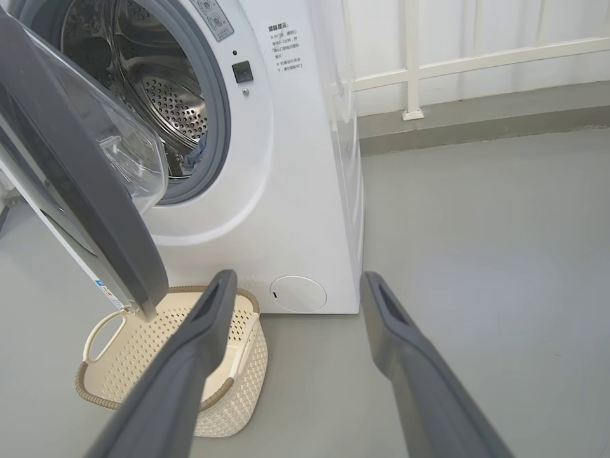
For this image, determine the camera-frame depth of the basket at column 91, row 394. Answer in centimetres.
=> 44.8
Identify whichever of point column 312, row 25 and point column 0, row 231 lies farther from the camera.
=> point column 0, row 231
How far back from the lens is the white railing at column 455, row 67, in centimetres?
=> 99.5
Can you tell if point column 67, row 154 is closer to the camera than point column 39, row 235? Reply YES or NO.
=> YES.
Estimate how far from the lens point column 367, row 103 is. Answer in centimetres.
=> 110.8
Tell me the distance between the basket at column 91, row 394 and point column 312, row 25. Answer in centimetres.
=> 57.9
